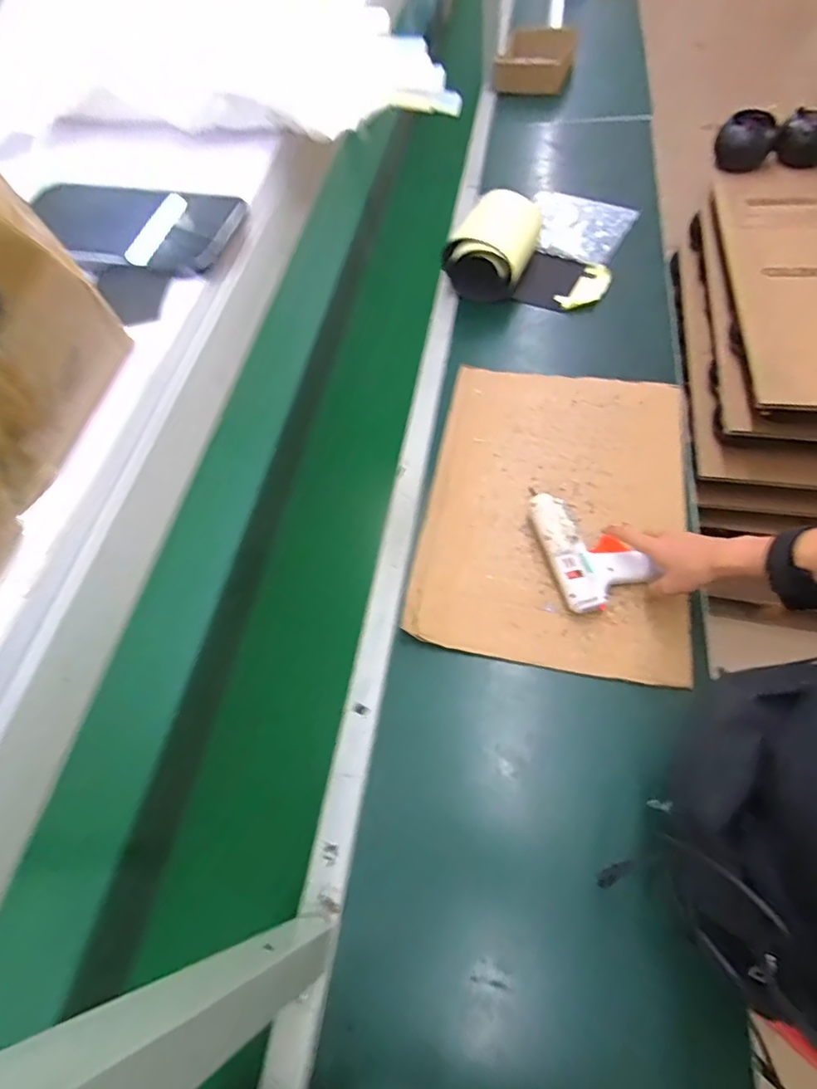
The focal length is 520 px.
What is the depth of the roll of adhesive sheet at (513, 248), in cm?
101.2
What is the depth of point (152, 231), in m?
0.307
